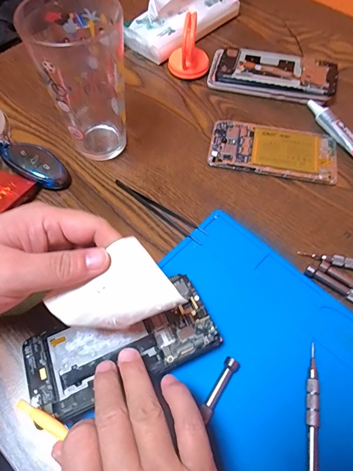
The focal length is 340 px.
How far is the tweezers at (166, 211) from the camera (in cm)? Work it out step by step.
Opposite edges: (115, 182), (206, 235)
Actual span across the line of sight ≈ 11.1 cm
Span in the image = sqrt((206 - 115)^2 + (235 - 182)^2) = 105 px
Distance from the camera = focal length * actual span / span in the image = 340 * 11.1 / 105 = 35.9 cm
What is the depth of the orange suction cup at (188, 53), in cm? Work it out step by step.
Opposite edges: (196, 12), (171, 74)
Actual span across the line of sight ≈ 8.6 cm
Span in the image = sqrt((196 - 171)^2 + (74 - 12)^2) = 67 px
Distance from the camera = focal length * actual span / span in the image = 340 * 8.6 / 67 = 43.6 cm
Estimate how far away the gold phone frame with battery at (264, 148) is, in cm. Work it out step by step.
Opposite edges: (210, 142), (337, 162)
Actual span across the line of sight ≈ 14.8 cm
Span in the image = sqrt((337 - 210)^2 + (162 - 142)^2) = 129 px
Distance from the camera = focal length * actual span / span in the image = 340 * 14.8 / 129 = 39.0 cm
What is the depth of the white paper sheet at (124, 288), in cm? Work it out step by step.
Opposite edges: (65, 325), (150, 256)
Actual span across the line of sight ≈ 7.5 cm
Span in the image = sqrt((150 - 65)^2 + (325 - 256)^2) = 109 px
Distance from the camera = focal length * actual span / span in the image = 340 * 7.5 / 109 = 23.4 cm
